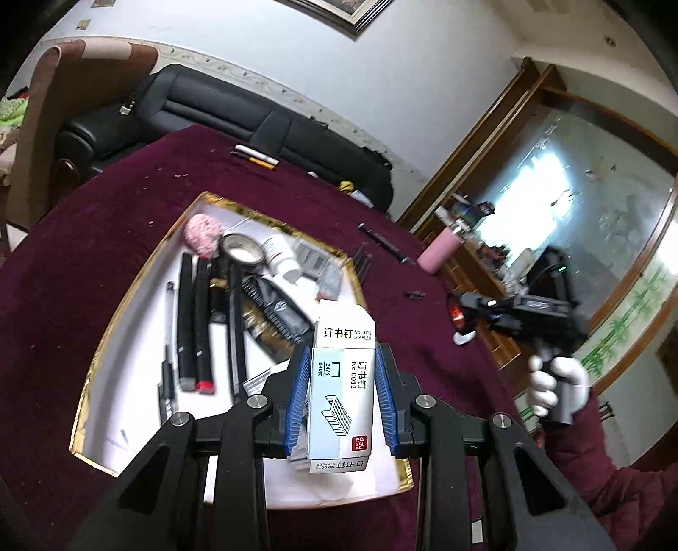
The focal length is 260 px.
point 382,469 depth (from camera)	184 mm
viewer distance to point 229,205	279 mm
viewer distance to point 488,374	470 mm
measured distance point 229,205 to point 488,374	568 mm
camera-to-point 185,95 distance	918 mm
viewer distance to point 349,74	1233 mm
point 382,469–point 363,490 distance	28 mm
estimated 3D distance, point 185,95 to point 254,114	425 mm
